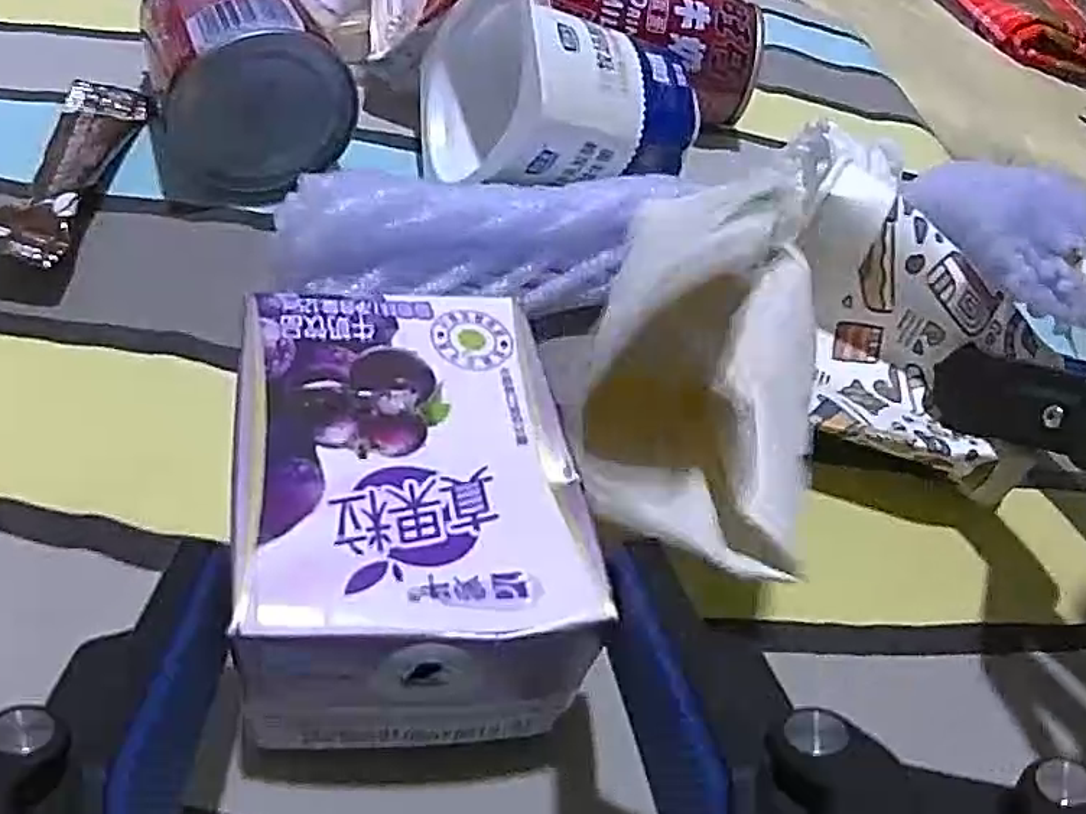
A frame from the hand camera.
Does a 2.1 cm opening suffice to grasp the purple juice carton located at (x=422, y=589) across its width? no
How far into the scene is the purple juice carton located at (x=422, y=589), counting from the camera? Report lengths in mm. 110 mm or so.
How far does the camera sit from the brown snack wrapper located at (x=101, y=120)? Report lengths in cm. Maybe 24.4 cm.
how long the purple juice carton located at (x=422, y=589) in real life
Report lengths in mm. I'd put the purple juice carton located at (x=422, y=589) at 70 mm.
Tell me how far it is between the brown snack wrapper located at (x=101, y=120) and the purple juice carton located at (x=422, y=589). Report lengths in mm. About 189 mm.
